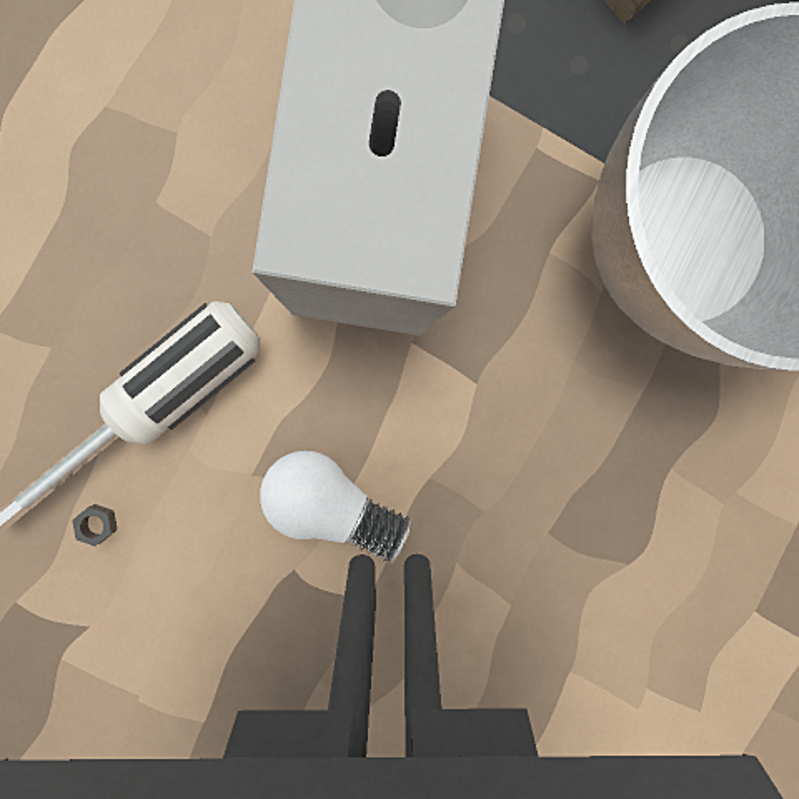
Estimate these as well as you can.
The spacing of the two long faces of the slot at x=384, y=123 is 0.5 cm.
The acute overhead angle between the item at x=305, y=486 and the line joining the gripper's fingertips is 27°.
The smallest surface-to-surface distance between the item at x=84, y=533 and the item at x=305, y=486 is 4.3 cm.
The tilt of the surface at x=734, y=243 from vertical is 90°.
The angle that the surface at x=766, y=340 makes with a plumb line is 16°.
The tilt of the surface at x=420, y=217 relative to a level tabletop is 0°.
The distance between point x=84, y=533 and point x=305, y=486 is 6.7 cm.
